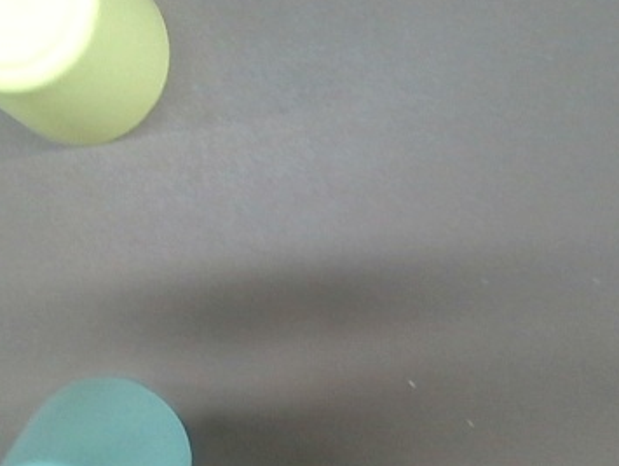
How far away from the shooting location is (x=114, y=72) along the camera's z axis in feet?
0.775

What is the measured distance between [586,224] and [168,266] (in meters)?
0.180

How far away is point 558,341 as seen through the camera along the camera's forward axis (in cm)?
30.0

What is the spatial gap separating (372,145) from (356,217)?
3.1cm

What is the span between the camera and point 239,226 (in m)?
0.291

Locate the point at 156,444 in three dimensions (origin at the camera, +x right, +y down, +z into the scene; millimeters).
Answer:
(-61, 84, 260)

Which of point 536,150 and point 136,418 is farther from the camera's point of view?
point 536,150

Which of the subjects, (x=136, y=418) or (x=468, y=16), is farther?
(x=468, y=16)

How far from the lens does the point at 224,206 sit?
291 millimetres

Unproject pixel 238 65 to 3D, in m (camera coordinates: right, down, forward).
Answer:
(-0.030, -0.070, 0.289)

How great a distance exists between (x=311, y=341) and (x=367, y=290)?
0.108 feet

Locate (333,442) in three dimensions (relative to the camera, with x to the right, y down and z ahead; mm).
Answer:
(11, 94, 297)

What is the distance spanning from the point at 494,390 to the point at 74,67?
8.48 inches

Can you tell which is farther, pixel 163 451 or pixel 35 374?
pixel 35 374

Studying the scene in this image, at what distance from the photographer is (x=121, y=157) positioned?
288mm

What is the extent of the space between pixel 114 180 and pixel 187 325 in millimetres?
70

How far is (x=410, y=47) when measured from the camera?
29.3cm

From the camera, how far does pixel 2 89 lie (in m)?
0.210

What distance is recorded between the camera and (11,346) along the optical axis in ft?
0.945

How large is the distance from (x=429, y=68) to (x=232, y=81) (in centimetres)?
8.2

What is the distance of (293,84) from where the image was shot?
29.1 cm
